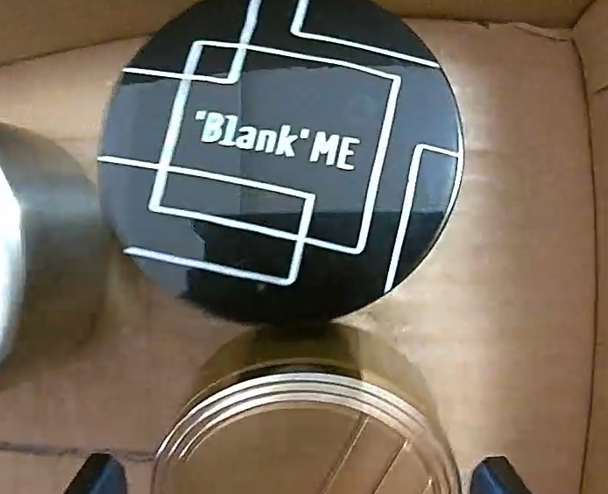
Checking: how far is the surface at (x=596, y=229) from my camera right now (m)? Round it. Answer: The camera is 0.13 meters from the surface at (x=596, y=229).
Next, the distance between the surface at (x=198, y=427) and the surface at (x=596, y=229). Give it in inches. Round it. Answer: My estimate is 4 inches.
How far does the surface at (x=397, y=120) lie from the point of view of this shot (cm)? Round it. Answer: 10 centimeters from the camera.
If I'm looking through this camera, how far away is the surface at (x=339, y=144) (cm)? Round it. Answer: I'd say 10 centimeters.
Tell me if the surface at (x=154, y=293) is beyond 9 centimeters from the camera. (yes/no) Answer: Yes
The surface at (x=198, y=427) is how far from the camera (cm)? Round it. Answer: 9 centimeters from the camera.
